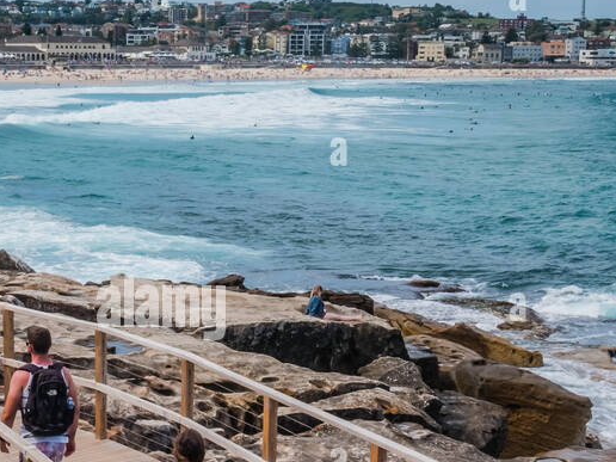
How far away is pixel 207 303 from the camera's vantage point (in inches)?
911

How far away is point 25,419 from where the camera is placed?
8.14m

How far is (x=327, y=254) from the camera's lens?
139ft

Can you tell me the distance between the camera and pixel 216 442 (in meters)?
8.32

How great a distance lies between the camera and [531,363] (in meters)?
25.2

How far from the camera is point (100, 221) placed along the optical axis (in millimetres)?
47869

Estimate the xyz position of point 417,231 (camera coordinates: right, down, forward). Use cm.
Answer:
(443, 5, 5004)

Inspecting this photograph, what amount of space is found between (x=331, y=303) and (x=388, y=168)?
4887 centimetres

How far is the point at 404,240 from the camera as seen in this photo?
1856 inches

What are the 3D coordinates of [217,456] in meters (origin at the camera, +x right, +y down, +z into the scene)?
(-0.92, 2.32, 12.08)

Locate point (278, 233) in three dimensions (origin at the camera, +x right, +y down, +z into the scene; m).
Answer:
(-1.16, 0.10, 46.74)

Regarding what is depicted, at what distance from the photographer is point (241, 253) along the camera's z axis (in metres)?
41.3

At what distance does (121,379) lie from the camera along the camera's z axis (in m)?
15.3

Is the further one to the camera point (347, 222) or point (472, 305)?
point (347, 222)

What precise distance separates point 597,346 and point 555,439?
1010 centimetres

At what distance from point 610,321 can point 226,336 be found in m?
16.9

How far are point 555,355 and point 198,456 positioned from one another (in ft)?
69.9

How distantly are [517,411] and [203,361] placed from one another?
37.9 feet

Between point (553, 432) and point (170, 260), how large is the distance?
825 inches
